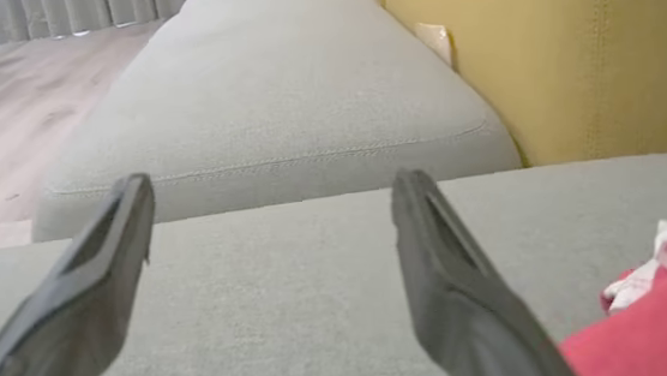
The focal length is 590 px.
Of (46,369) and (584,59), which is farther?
(584,59)

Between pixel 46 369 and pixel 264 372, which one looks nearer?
pixel 46 369

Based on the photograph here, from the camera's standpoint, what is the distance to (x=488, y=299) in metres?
0.081

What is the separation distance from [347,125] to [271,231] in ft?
0.870

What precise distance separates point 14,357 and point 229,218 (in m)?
0.399

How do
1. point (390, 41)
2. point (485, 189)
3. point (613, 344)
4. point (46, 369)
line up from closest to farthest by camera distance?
point (46, 369), point (613, 344), point (485, 189), point (390, 41)

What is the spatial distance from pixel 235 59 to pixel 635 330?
76.7 centimetres

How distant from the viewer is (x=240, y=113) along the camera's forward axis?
694 millimetres

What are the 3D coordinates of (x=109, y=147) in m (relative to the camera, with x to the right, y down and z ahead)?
(-0.264, -0.048, 0.671)

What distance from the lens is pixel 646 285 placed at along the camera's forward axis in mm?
263

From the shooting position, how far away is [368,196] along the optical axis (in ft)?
1.585

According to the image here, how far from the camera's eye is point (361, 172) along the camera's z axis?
63.3 cm

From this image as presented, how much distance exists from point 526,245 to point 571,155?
29.2 centimetres

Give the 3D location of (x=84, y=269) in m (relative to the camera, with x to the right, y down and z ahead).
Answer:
(-0.036, 0.012, 0.083)

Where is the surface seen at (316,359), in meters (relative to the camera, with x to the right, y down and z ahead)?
(-0.009, 0.082, 0.290)

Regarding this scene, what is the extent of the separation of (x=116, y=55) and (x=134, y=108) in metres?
2.216

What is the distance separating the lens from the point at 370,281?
34.7 centimetres

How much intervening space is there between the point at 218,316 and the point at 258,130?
36.6 cm

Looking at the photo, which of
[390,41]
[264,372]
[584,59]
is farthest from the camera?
[390,41]

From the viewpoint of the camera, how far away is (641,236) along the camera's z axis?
37.1cm

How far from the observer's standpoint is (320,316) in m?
0.320

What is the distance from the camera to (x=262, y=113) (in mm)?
688

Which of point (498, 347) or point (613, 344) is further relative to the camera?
point (613, 344)
